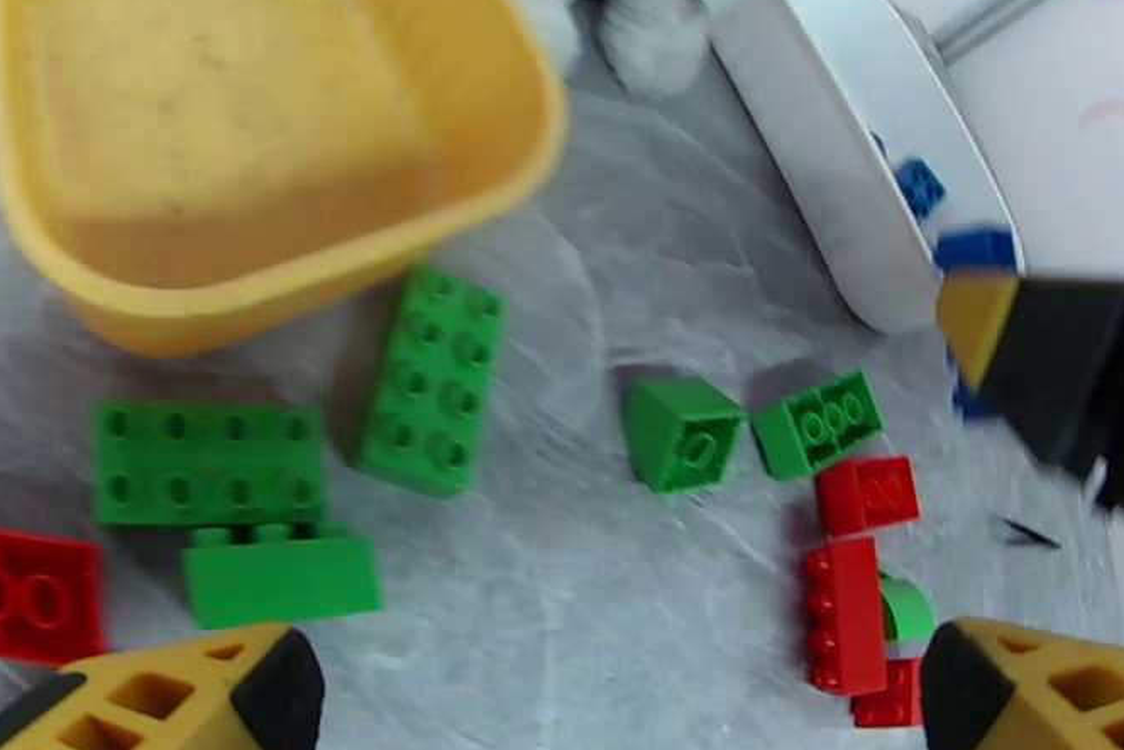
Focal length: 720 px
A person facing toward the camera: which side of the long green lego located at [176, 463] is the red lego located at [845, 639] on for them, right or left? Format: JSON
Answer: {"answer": "left"}
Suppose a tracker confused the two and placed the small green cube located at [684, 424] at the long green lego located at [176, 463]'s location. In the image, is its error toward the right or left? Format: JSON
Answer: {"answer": "left"}
